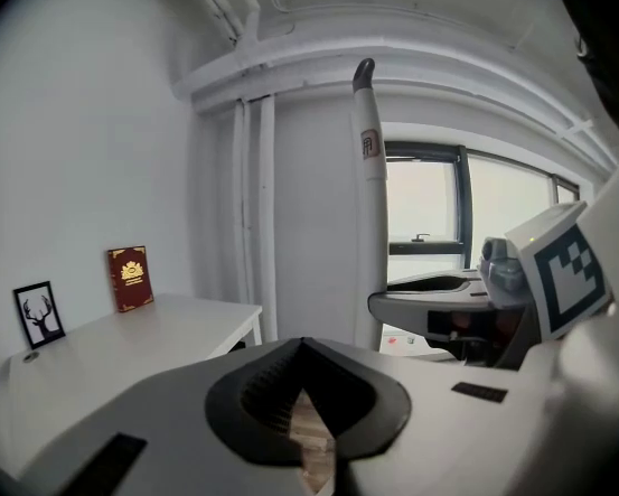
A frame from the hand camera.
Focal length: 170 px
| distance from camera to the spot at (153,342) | 13.4 in |
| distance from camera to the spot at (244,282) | 39.8 in |
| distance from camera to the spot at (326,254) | 44.7 in |
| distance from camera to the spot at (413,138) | 45.4 in |
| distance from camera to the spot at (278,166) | 43.9 in |
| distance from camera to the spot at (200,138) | 37.8 in |
